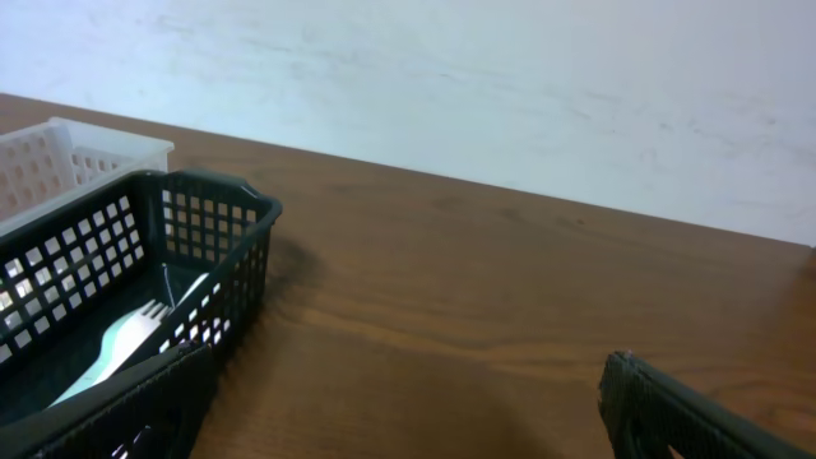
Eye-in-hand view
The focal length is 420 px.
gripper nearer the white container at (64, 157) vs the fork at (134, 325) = the fork
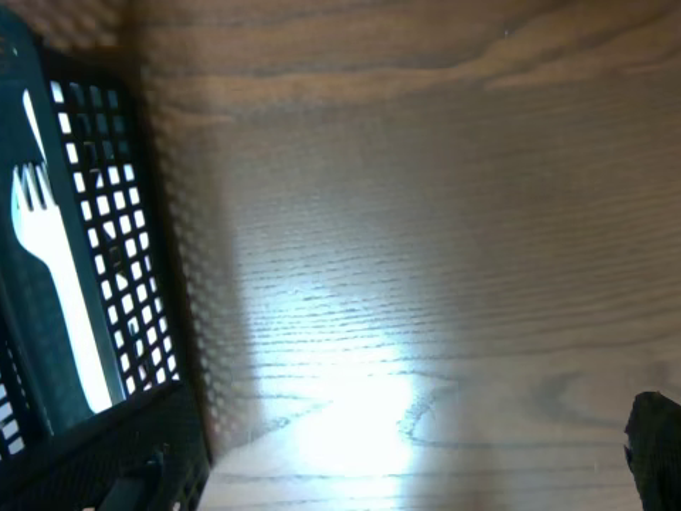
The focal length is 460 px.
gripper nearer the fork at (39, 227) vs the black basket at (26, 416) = the fork
